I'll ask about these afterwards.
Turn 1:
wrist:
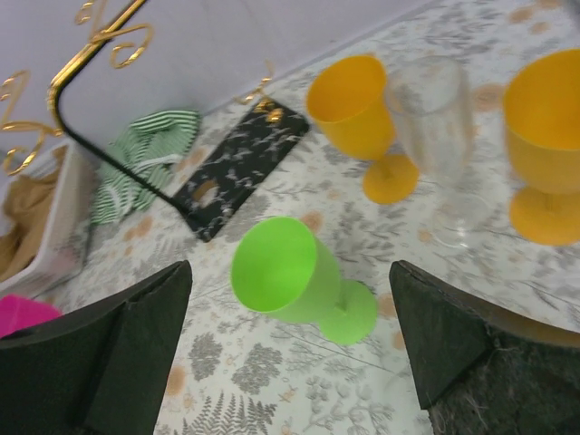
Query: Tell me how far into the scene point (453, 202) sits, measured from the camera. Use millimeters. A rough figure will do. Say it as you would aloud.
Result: Four hundred eight millimetres.
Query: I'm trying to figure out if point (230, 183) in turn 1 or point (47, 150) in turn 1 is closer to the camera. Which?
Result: Point (230, 183) in turn 1.
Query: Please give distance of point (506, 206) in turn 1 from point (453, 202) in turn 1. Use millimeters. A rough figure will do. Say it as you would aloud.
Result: Fifty-three millimetres.
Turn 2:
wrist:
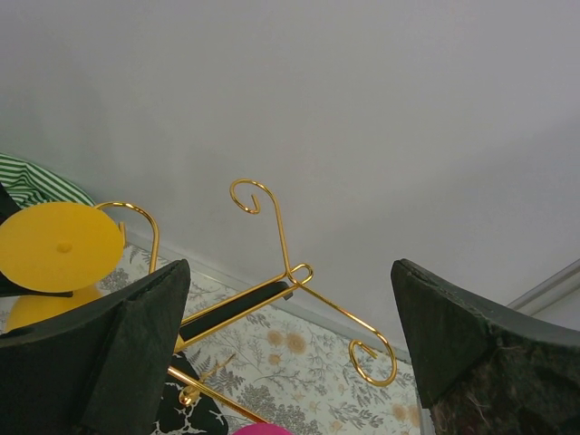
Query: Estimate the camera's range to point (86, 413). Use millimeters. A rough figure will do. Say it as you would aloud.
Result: Seventy-six millimetres.
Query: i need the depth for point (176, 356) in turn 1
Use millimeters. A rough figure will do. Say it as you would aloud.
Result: Five hundred eight millimetres.
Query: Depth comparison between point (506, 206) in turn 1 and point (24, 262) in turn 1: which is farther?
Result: Point (24, 262) in turn 1.
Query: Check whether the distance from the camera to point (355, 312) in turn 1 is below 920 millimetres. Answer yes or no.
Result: Yes.
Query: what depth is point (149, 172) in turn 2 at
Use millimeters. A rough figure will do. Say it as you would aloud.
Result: Five hundred forty-nine millimetres.
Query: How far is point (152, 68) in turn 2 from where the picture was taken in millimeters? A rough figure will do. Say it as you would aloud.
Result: Four hundred forty-five millimetres.
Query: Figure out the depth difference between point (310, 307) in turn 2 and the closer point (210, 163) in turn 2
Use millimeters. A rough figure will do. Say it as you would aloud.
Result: One hundred sixty-nine millimetres.
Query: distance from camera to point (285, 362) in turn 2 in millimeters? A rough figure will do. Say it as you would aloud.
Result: Five hundred ninety-two millimetres.
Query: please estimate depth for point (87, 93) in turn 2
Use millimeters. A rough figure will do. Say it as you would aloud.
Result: Four hundred seventy-nine millimetres.
